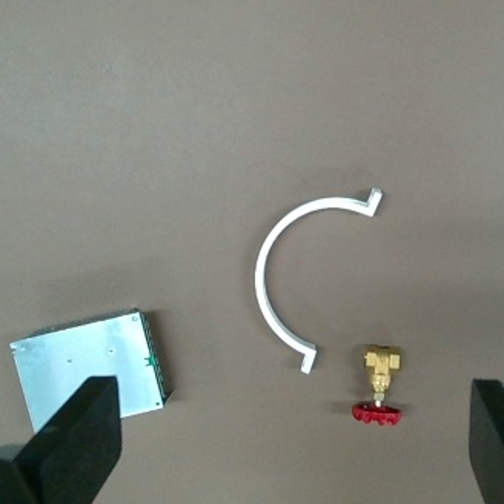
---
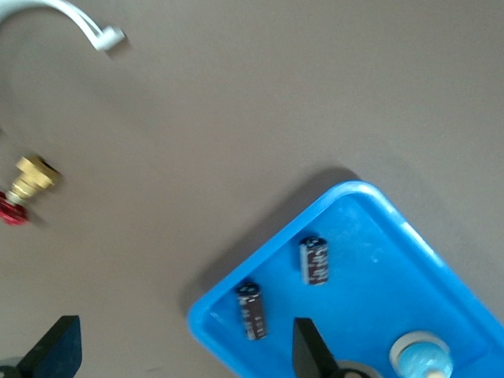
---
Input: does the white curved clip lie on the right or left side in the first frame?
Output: Right.
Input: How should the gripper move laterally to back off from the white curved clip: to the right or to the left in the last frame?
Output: Right.
